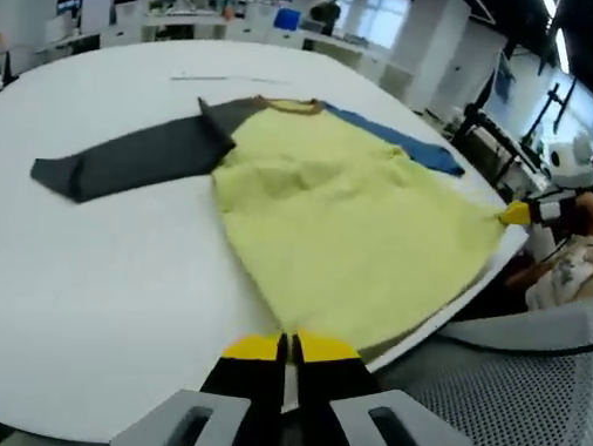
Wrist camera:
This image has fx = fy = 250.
depth of the garment near <335, 222>
In cm, please. Number only.
24.4
Can you tell me whether the point at <451, 54> or the point at <442, 344> is closer to the camera?
point at <442, 344>
Estimate depth: the point at <168, 109>. In cm, please. Number only.
32.2
Give me the depth of the point at <294, 215>. In cm, please. Number only.
23.3
